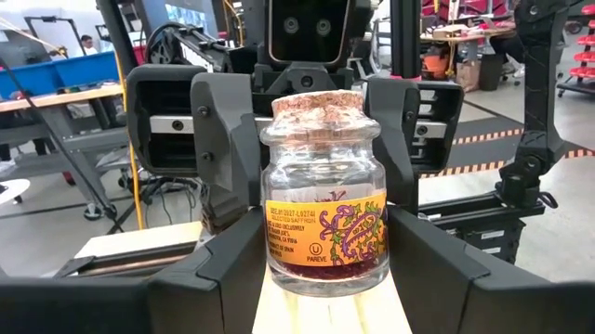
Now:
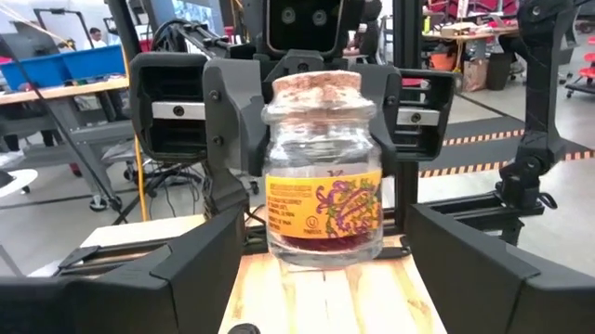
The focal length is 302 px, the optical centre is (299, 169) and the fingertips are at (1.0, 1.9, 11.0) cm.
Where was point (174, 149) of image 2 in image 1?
[173, 164]
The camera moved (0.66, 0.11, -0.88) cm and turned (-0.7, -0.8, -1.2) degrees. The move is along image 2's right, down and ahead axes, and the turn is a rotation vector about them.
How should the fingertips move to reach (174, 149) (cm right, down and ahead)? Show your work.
Match in image 1: (173, 164)
Lens distortion: small
Corrected for the turn = (173, 164) rotated by (0.7, 0.8, 1.2) degrees = (178, 158)
Disparity in y = 158 - 149 = 9 px, too small to triangulate
Depth by eye: about 18.2 cm
Right of the camera = (x - centre x) * depth / focal length = (174 - 299) * 18.2 / 302 = -7.5 cm
Down from the camera = (y - centre y) * depth / focal length = (149 - 169) * 18.2 / 302 = -1.2 cm
From the fingertips = (right, down, depth) - fingertips = (-7.5, -1.2, 18.2) - (1.0, 1.9, 11.0) = (-8.5, -3.1, 7.2) cm
Is that point where the fingertips would close? no
